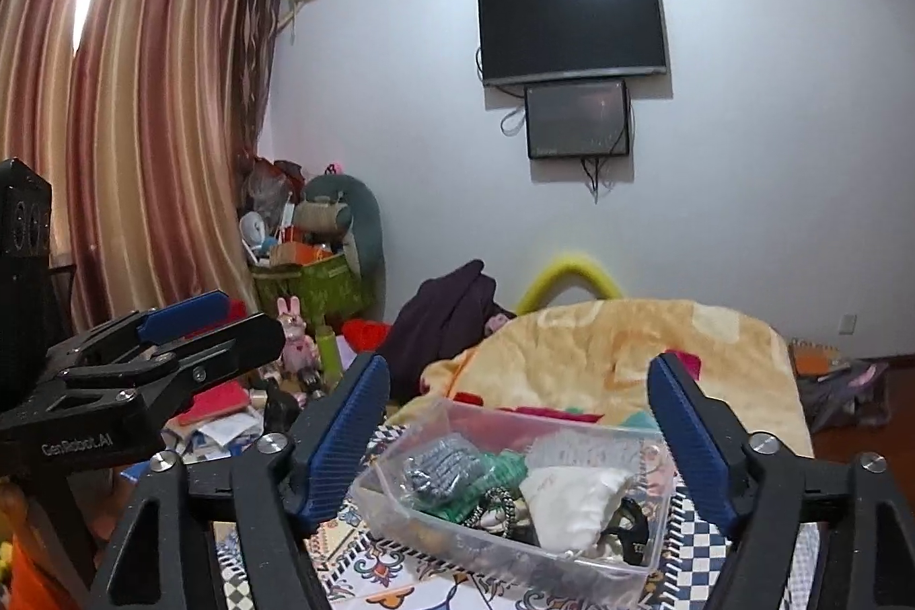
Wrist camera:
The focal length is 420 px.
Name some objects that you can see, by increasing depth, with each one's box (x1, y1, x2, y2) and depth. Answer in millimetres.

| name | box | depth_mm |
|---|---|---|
| white cloth | [519, 466, 634, 553] | 271 |
| beaded bracelet | [462, 488, 516, 537] | 316 |
| clear plastic bin | [351, 399, 675, 607] | 323 |
| yellow blanket | [391, 299, 813, 456] | 873 |
| dark purple garment | [377, 260, 507, 404] | 1068 |
| small black monitor | [525, 79, 630, 159] | 1509 |

